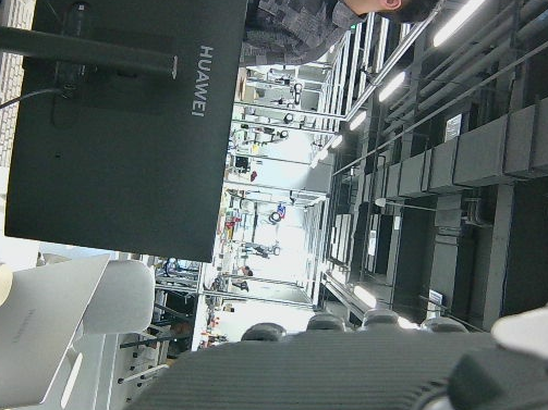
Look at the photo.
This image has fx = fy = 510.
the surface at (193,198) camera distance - 74.6 centimetres
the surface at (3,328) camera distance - 85.5 centimetres
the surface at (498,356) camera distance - 8.4 centimetres
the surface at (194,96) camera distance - 74.4 centimetres
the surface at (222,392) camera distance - 9.3 centimetres
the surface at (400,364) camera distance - 9.9 centimetres
